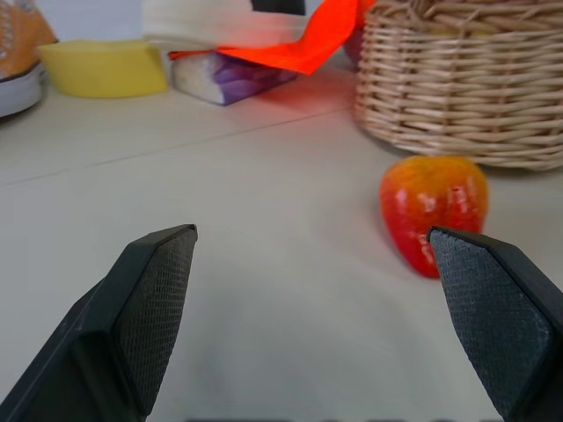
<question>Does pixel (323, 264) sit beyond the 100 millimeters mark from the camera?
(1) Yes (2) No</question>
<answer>(1) Yes</answer>
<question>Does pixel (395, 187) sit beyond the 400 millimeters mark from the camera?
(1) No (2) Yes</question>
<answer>(1) No</answer>
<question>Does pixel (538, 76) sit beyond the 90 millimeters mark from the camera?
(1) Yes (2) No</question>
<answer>(1) Yes</answer>
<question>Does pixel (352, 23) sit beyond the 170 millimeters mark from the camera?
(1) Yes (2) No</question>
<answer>(1) Yes</answer>
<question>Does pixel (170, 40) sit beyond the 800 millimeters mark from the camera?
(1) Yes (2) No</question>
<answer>(2) No</answer>
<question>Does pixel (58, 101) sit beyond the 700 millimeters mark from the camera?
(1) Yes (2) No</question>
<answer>(2) No</answer>
